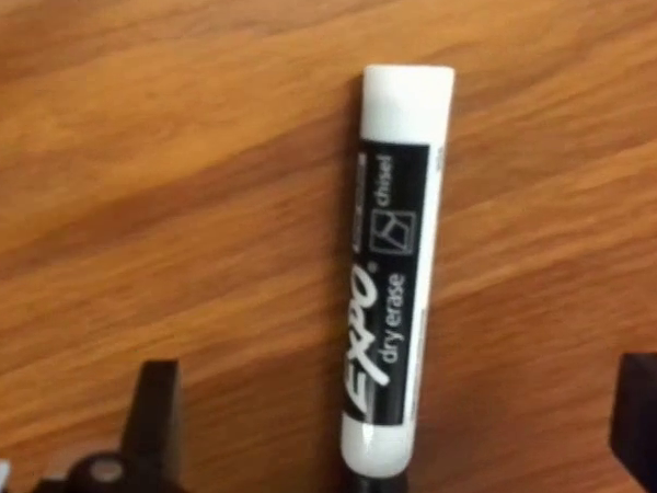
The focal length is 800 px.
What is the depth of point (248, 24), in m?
0.170
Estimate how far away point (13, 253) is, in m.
0.179
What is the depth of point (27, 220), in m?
0.178
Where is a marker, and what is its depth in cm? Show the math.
Pixel: (405, 117)
Edges: (347, 313), (426, 318)
Size in the image = sqrt((426 - 347)^2 + (318 - 313)^2) = 79 px
Real size ≈ 1.7 cm
Distance from the camera = focal length * real size / size in the image = 800 * 1.7 / 79 = 17.2 cm
